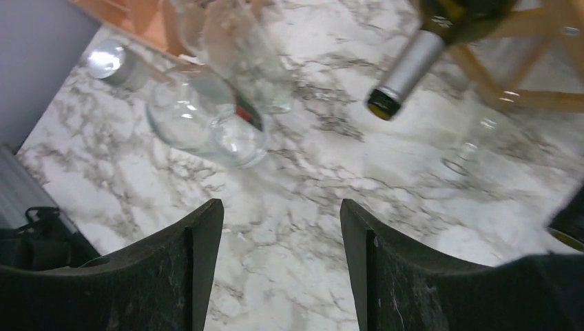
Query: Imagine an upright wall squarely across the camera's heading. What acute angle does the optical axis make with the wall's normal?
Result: 70 deg
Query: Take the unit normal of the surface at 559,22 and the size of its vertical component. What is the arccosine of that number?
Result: 83 deg
